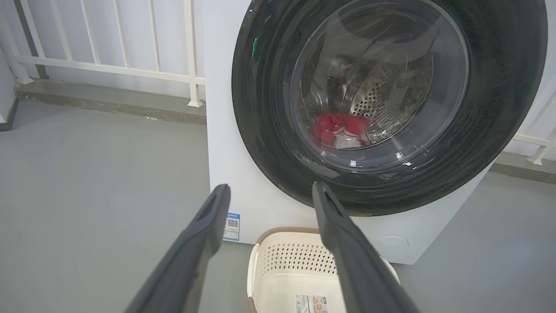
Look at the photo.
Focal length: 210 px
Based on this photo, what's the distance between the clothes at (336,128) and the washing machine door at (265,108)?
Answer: Approx. 228 millimetres.
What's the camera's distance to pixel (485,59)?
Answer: Approx. 296 millimetres.
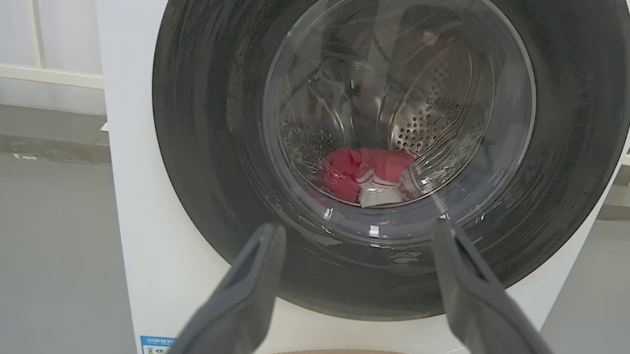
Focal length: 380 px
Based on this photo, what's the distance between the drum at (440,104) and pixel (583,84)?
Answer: Approx. 162 millimetres.
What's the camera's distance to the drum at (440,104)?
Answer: Approx. 462 millimetres.
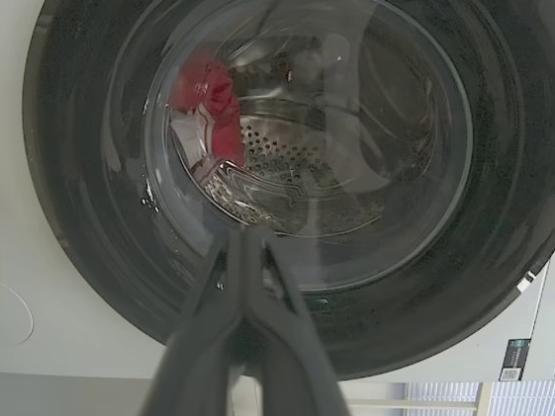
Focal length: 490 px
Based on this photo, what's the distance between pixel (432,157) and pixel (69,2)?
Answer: Approx. 332 millimetres.
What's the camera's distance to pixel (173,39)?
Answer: Approx. 369 millimetres.
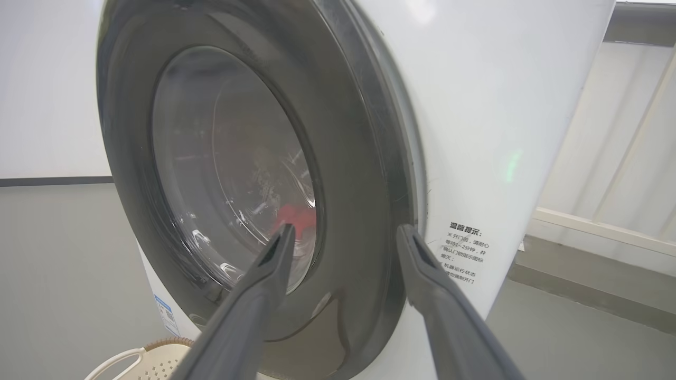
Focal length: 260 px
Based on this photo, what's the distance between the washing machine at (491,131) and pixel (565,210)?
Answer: Approx. 916 millimetres.
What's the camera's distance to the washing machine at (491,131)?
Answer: Approx. 157 millimetres.
